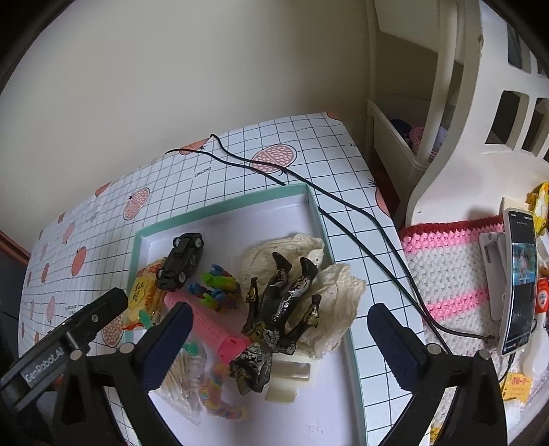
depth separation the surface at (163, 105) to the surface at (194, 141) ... 8.6 centimetres
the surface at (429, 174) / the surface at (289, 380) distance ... 21.4 centimetres
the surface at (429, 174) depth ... 15.2 centimetres
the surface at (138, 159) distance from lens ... 39.4 centimetres
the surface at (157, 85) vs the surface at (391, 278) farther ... The surface at (157, 85)
